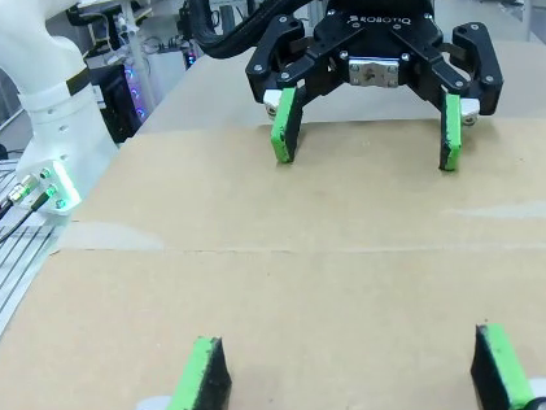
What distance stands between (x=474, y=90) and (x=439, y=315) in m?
0.140

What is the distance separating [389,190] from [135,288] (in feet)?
0.439

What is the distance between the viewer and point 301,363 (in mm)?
160

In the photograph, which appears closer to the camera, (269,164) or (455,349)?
(455,349)

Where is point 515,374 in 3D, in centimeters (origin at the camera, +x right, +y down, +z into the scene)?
(5.8, 4.2, 9.8)

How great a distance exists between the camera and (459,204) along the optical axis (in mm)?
216

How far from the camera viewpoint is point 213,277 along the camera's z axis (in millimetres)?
202

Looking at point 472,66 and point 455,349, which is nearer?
point 455,349

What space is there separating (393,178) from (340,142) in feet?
0.164

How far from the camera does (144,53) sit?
6.851 ft

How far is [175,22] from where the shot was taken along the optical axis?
2.141 meters

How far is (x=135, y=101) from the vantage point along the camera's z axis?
2200 millimetres

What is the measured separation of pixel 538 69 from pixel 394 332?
59.3 cm

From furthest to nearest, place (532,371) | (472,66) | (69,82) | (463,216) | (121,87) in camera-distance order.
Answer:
(121,87) > (69,82) > (472,66) > (463,216) > (532,371)

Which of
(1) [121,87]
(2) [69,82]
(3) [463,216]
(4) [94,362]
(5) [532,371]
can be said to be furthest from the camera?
(1) [121,87]

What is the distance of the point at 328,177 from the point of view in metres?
0.251

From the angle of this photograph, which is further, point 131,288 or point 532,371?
point 131,288

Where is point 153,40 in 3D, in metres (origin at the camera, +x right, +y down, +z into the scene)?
(-0.605, -0.807, 2.186)

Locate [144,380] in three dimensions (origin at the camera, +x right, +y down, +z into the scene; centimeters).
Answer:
(-4.9, 6.5, 16.2)

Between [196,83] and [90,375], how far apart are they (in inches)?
22.16

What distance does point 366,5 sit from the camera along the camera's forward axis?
0.274 meters

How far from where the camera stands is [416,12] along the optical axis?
0.884 ft

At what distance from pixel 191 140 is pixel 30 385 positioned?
189mm
